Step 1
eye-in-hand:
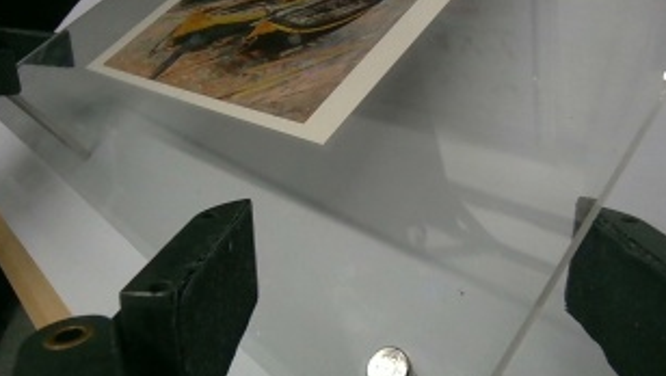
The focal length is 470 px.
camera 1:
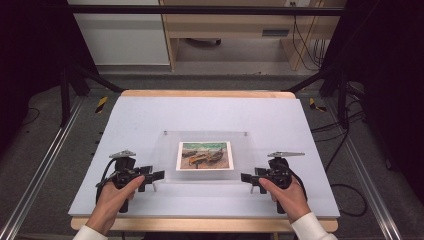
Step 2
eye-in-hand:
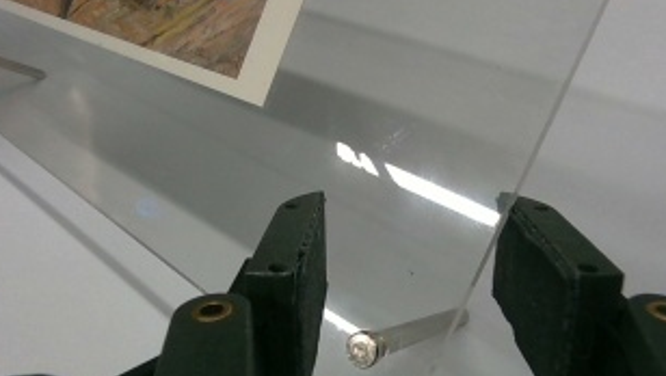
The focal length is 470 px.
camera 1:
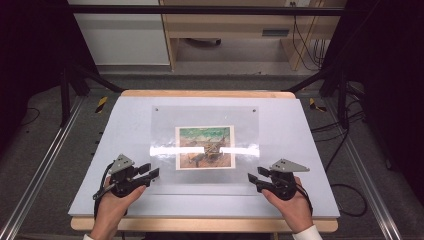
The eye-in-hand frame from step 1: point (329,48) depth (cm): 16.3
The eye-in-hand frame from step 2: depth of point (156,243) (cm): 20.6
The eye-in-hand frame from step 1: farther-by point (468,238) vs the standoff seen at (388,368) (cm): 7.5
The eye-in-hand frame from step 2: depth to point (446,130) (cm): 21.5
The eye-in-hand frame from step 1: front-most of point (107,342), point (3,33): point (107,342)
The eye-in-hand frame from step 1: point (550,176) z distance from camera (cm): 14.7
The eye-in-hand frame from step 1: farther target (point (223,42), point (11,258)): point (11,258)
